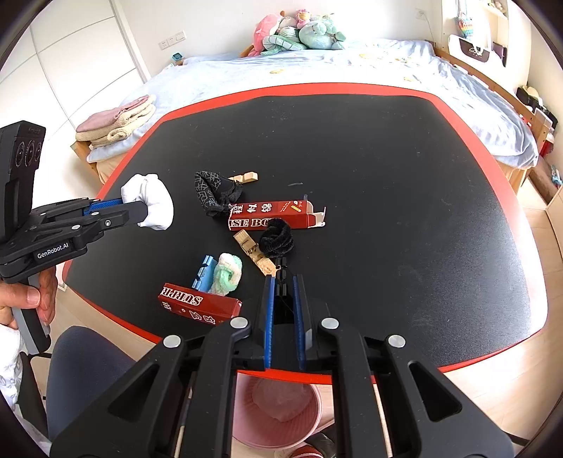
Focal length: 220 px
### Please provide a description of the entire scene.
A black table with a red edge stands in a bright room, and several small items, including red boxes, dark bundled fabric and wooden pieces, lie on it. A black gripper at the left holds a white, rounded item, while another black gripper extends from the bottom of the view. A bed with plush toys is visible behind the table.

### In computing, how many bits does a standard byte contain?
Eight bits.

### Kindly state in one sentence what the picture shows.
The picture shows black grippers at a dark table scattered with small items, with a bed in the background.

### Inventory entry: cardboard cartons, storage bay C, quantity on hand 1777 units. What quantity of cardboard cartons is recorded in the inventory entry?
The recorded quantity is 1777 units.

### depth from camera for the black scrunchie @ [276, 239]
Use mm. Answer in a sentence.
The black scrunchie @ [276, 239] lies at roughly 172 millimeters from the camera.

